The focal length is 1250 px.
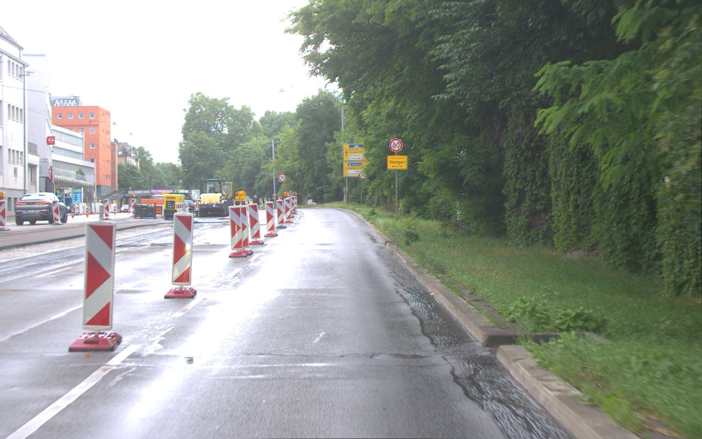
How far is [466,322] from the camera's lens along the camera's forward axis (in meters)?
14.9

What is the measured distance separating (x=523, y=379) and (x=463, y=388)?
0.71 meters

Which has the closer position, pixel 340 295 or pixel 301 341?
pixel 301 341

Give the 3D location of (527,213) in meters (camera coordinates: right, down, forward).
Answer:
(4.51, -0.03, 31.66)

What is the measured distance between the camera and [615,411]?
7.64 metres

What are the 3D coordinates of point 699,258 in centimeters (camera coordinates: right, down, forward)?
(481, 59, 1719)

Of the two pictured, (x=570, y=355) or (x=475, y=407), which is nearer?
(x=475, y=407)

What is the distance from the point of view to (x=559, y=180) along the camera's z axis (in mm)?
30271

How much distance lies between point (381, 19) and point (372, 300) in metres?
15.1

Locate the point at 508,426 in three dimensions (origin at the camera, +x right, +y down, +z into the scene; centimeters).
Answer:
(107, 140, 837)

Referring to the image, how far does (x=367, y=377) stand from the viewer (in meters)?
10.6

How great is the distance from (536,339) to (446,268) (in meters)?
11.7

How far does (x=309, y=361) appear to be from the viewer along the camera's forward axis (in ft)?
37.7

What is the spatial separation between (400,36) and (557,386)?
1011 inches

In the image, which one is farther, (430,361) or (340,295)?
(340,295)

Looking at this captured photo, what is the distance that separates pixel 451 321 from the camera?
15.0 metres

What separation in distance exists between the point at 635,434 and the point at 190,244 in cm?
1235

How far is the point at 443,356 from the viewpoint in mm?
12087

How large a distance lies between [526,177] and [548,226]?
5.06 ft

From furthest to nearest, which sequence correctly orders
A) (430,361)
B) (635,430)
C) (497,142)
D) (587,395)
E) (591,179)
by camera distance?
1. (497,142)
2. (591,179)
3. (430,361)
4. (587,395)
5. (635,430)

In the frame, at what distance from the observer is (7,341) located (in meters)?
12.6

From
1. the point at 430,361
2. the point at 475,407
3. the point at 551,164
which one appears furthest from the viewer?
the point at 551,164

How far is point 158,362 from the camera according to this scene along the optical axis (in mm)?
12532
